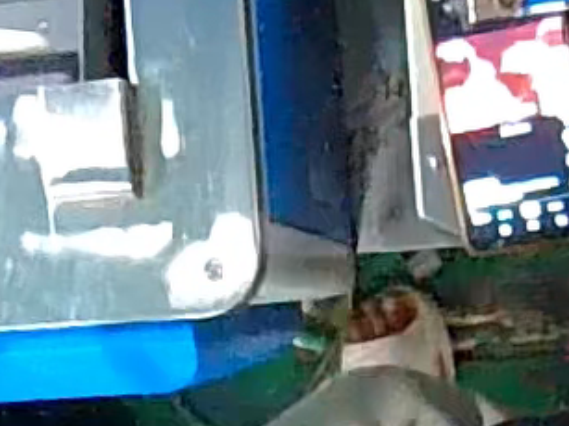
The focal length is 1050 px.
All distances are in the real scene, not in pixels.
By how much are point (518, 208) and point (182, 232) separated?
22.9 centimetres

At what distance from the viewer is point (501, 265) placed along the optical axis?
138.8 centimetres

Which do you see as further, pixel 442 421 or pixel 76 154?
pixel 76 154

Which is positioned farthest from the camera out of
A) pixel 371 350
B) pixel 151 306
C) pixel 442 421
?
pixel 371 350

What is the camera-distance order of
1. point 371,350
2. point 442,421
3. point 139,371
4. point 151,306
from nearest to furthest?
point 442,421
point 151,306
point 139,371
point 371,350

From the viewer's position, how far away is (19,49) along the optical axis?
74.7 cm

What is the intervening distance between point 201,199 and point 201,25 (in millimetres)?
117

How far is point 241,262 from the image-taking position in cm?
69.8

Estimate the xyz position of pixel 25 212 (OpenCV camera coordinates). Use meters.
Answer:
(-0.177, -0.001, 0.722)

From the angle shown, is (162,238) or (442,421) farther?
(162,238)

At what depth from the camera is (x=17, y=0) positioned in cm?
81.0

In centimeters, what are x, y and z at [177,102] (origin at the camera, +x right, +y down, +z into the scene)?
(-7.2, -7.3, 70.7)

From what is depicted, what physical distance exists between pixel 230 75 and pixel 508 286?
79.0cm

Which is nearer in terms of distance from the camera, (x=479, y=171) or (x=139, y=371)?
(x=479, y=171)

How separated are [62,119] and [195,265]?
0.132 m

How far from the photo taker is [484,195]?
1.986ft

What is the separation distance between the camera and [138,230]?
71.2cm

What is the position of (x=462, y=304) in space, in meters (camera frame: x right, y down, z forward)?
(0.238, 0.123, 1.403)

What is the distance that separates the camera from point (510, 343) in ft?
4.608

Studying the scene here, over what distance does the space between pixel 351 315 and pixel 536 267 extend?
253 millimetres

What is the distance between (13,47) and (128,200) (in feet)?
0.469

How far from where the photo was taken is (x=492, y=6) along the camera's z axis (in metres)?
0.456

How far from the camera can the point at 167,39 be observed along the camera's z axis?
0.713 m
